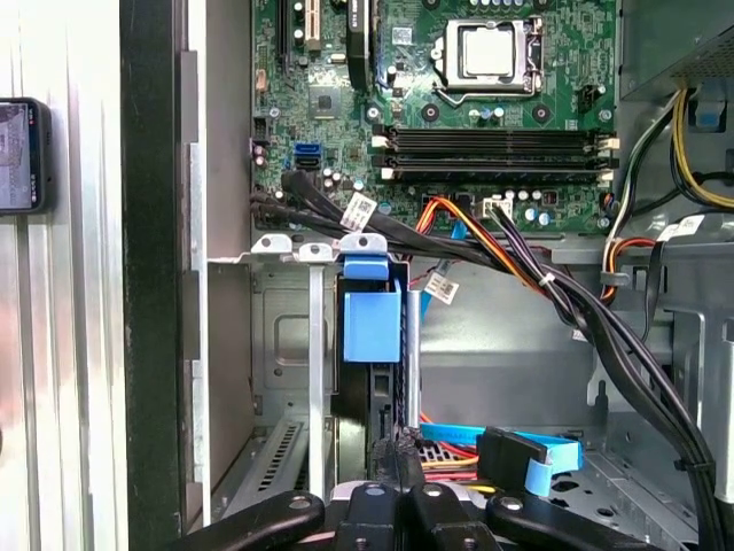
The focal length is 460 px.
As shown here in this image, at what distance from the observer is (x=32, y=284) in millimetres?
328

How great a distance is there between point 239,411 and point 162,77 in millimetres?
194

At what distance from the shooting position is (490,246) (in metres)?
0.256

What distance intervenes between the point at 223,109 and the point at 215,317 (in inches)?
4.38

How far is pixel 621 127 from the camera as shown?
31.4 centimetres

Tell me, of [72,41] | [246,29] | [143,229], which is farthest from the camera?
[72,41]

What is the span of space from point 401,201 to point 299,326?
0.373ft

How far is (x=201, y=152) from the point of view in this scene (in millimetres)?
157

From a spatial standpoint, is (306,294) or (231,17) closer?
(231,17)

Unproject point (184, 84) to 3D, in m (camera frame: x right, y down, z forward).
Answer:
(-0.062, -0.067, 0.153)

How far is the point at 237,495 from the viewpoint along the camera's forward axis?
0.703 ft

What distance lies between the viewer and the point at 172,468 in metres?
0.155

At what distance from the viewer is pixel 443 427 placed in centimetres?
21.3

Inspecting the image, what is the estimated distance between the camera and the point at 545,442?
176 mm

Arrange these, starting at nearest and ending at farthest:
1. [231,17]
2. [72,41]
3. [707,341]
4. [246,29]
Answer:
[707,341] < [231,17] < [246,29] < [72,41]

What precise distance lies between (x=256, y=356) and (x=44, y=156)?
0.667ft

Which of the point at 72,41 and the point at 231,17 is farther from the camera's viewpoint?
the point at 72,41

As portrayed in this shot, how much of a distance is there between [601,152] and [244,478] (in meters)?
0.294

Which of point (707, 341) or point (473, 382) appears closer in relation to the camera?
point (707, 341)

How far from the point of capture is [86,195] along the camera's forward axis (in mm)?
325

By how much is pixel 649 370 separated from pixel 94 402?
36.1cm

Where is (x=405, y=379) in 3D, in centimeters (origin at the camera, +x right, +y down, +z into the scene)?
(1.5, 3.9, 18.1)

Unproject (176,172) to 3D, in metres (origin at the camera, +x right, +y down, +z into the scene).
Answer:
(-0.064, -0.036, 0.151)
